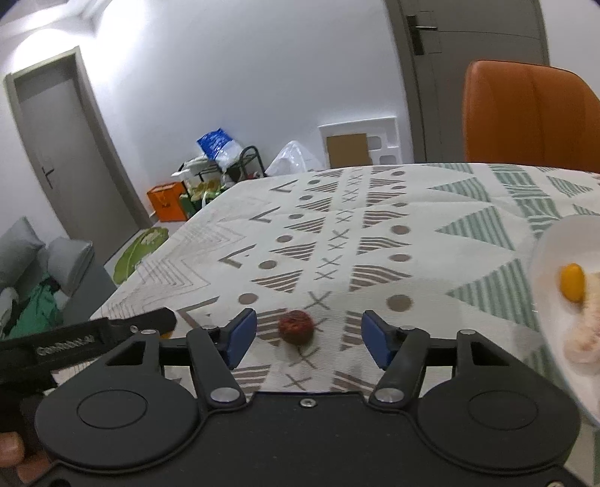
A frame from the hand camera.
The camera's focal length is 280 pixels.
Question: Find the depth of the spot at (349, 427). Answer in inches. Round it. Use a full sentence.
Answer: The spot at (349, 427) appears at a camera distance of 2 inches.

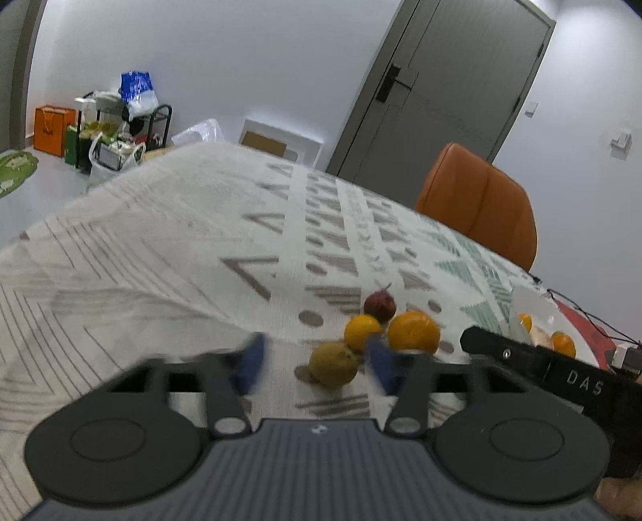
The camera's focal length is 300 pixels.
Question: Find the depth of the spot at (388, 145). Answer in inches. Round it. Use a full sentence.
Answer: The spot at (388, 145) appears at a camera distance of 61 inches.

